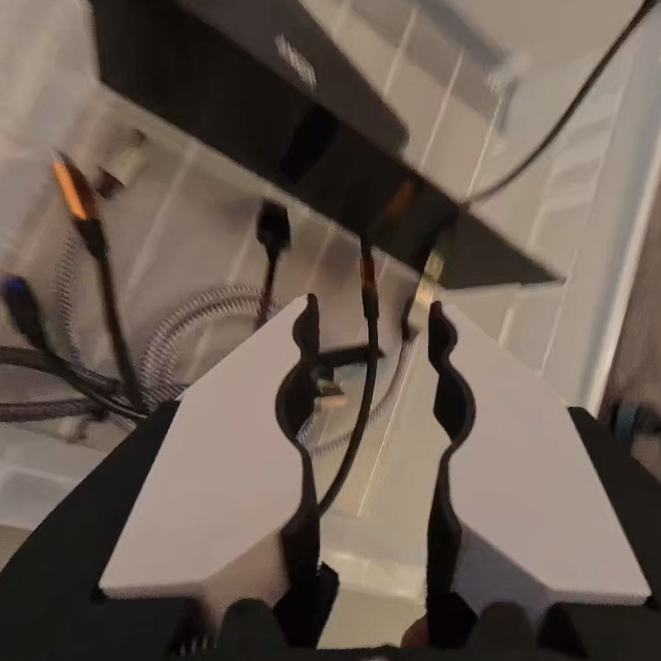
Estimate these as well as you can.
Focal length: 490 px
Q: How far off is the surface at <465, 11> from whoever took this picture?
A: 27.0 cm
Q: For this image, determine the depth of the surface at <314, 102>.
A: 16.0 cm
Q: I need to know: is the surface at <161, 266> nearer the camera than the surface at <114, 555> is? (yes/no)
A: no
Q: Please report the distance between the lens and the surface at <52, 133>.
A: 18.8 cm
